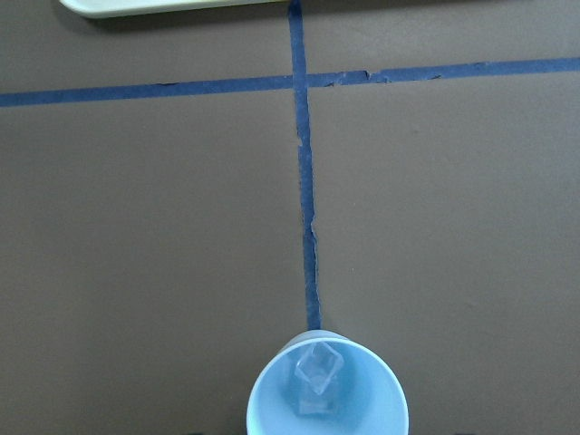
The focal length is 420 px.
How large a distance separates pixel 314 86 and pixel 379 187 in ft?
0.282

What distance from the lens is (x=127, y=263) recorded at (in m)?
0.291

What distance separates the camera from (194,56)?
0.304 m

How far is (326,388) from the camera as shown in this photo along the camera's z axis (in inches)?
10.92

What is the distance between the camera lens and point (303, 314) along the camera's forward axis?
286 millimetres

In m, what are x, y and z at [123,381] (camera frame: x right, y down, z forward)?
(-0.114, 0.112, 0.284)

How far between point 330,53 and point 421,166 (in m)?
0.104

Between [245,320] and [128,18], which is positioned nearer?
[245,320]

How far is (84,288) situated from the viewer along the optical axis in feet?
0.951

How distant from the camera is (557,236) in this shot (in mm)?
289

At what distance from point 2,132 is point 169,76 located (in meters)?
0.126

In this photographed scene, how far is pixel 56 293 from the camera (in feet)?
0.951

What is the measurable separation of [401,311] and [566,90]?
0.197 meters

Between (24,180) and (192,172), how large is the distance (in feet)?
0.394

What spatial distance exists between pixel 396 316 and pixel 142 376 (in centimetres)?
17.7

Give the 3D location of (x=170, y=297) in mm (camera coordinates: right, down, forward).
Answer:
(-83, 56, 289)

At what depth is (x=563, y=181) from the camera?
29.3cm

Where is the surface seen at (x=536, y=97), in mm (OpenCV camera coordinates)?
(175, -85, 298)

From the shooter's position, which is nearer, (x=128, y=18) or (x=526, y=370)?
(x=526, y=370)

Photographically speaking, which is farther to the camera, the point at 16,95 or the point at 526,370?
the point at 16,95

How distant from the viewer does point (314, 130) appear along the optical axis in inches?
11.72
